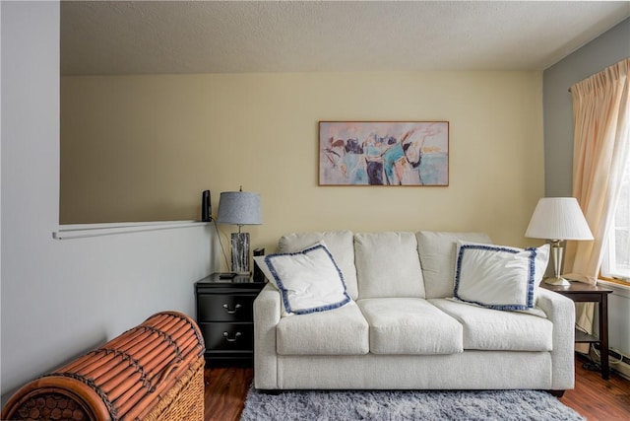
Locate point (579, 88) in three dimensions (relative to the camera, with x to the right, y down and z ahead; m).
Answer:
(2.10, -0.97, 2.97)

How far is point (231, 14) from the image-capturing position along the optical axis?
2.49 meters

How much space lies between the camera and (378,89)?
11.4ft

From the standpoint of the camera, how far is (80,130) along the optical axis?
354 centimetres

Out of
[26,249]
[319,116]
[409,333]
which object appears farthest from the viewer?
[319,116]

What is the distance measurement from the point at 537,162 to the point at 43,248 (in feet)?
12.3

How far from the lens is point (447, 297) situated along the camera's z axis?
296 centimetres

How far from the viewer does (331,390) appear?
2373mm

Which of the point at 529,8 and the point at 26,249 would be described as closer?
the point at 26,249

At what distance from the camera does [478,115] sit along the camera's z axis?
346 centimetres

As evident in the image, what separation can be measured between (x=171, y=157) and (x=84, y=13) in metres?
1.32

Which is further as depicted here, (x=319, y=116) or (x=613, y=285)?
(x=319, y=116)

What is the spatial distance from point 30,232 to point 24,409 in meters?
0.56

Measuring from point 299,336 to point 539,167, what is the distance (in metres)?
2.73

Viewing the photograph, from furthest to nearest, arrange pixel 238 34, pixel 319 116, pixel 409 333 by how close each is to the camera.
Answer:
pixel 319 116, pixel 238 34, pixel 409 333

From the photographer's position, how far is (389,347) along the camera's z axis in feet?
7.45

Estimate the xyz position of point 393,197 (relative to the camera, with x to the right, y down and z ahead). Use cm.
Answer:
(72, -12, 345)

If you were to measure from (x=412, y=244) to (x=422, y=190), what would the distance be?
57 centimetres

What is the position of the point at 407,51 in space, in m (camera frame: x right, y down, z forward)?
(0.75, -1.29, 3.05)

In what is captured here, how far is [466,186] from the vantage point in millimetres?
3453

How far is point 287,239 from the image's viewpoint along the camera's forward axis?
3186 millimetres

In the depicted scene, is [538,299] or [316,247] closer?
[538,299]

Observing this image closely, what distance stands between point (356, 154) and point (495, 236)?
1490 mm
